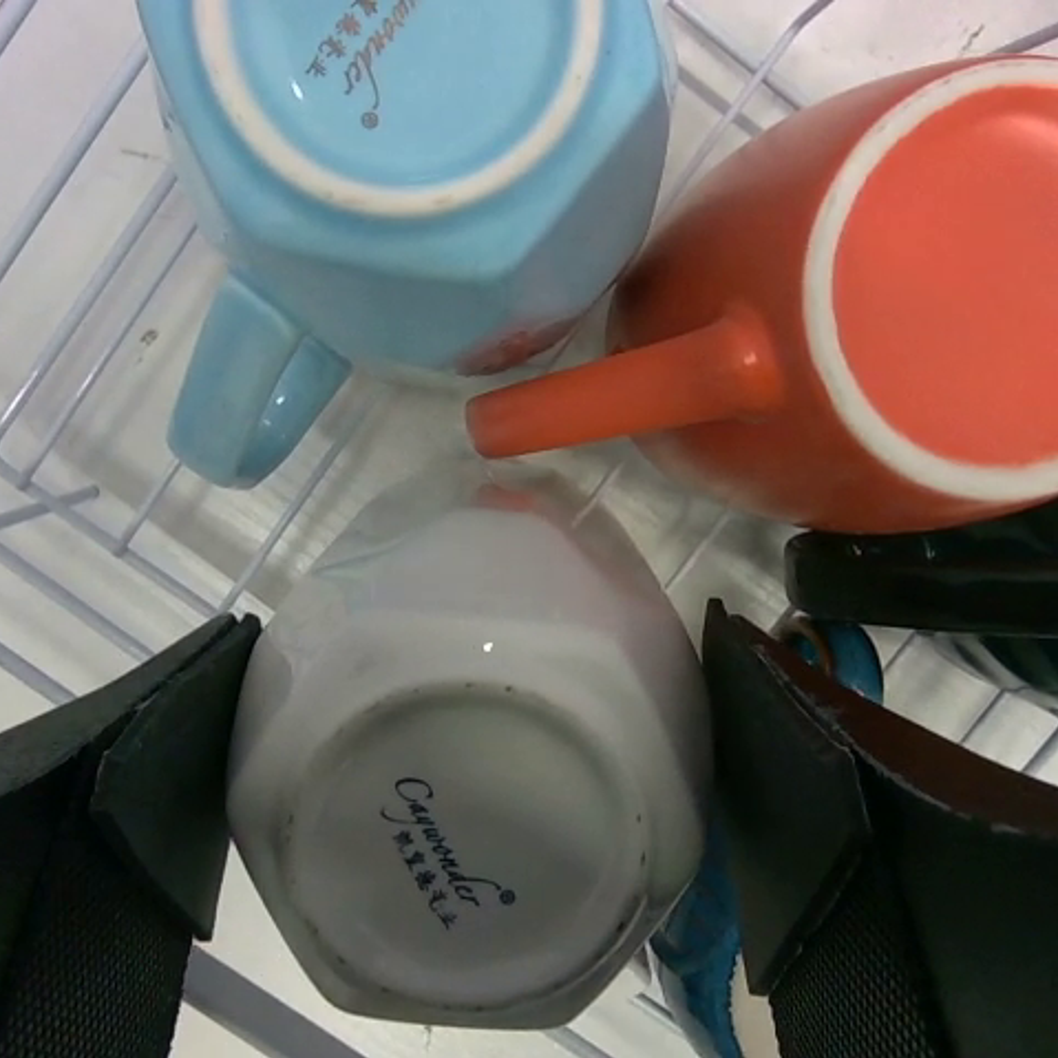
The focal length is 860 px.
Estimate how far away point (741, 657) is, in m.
0.13
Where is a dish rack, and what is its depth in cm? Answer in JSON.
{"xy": [7, 292], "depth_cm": 23.2}
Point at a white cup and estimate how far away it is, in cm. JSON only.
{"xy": [473, 745], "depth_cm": 10.2}
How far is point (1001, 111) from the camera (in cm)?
10.9
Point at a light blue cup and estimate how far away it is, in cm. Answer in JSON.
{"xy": [418, 177], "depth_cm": 9.9}
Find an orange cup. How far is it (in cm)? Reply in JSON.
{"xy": [930, 303], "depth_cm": 11.1}
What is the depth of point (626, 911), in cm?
10.6
